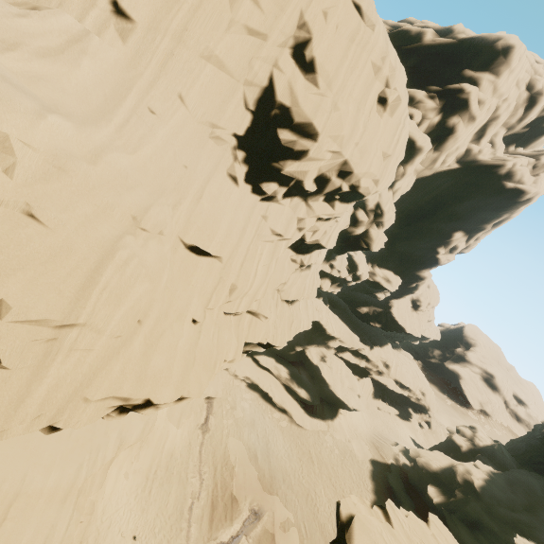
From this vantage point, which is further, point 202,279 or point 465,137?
point 465,137

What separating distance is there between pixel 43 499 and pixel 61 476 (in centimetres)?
119

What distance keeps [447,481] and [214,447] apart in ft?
78.1

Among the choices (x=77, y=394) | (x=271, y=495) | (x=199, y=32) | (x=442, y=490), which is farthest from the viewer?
(x=442, y=490)

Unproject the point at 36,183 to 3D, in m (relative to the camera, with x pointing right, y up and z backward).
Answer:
(-4.42, 1.67, -5.70)

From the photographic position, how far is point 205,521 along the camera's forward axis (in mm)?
22635

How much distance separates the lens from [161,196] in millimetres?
10018

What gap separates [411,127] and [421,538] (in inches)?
1012

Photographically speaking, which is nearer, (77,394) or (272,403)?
(77,394)

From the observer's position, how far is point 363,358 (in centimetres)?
4862

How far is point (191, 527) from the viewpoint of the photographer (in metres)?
21.9

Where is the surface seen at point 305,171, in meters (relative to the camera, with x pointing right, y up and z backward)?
(1.55, 4.68, -14.19)

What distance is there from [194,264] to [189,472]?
21529 millimetres

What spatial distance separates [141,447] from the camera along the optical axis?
77.6 feet

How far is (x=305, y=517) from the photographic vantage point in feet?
83.5

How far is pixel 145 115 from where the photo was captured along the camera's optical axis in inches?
371

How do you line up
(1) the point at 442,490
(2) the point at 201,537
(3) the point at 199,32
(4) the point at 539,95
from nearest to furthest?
(3) the point at 199,32, (2) the point at 201,537, (1) the point at 442,490, (4) the point at 539,95

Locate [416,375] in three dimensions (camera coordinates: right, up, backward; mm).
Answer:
(25945, -18509, -54095)

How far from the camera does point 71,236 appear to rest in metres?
6.12

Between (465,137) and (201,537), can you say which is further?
(465,137)

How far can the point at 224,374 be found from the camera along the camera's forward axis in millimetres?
34476

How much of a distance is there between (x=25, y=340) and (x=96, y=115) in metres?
5.80

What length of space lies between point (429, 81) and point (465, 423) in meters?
75.6
